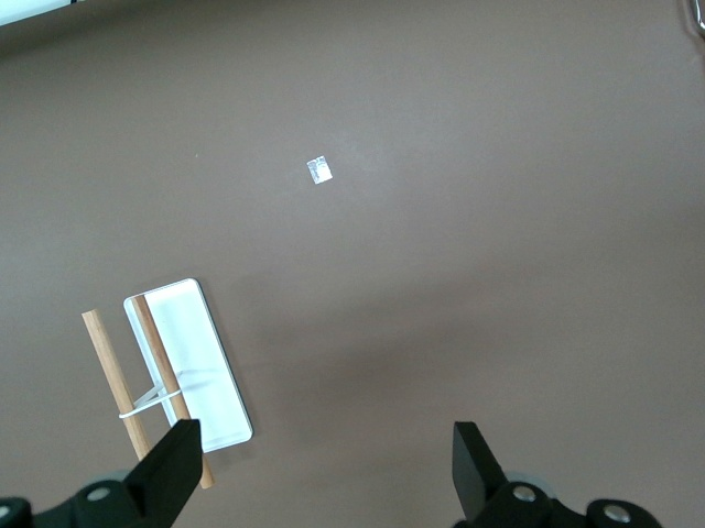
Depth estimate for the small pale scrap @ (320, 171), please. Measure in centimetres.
55.6cm.

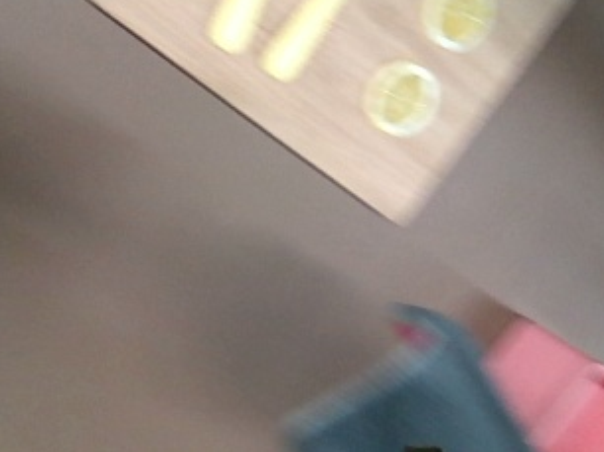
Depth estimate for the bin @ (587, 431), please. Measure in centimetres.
98.5cm.

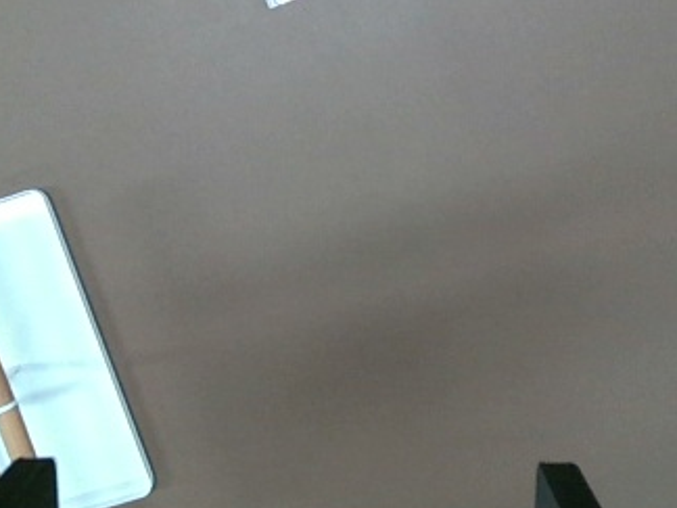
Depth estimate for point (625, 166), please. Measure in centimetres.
55.7cm.

